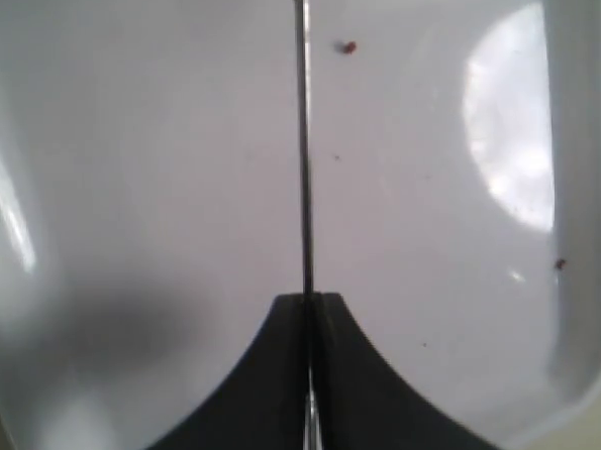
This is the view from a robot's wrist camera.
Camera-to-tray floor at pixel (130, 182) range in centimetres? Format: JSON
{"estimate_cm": 12.1}

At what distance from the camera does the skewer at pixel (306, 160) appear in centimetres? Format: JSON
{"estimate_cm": 13.6}

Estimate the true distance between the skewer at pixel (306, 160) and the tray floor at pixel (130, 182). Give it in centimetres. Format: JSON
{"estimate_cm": 4.6}

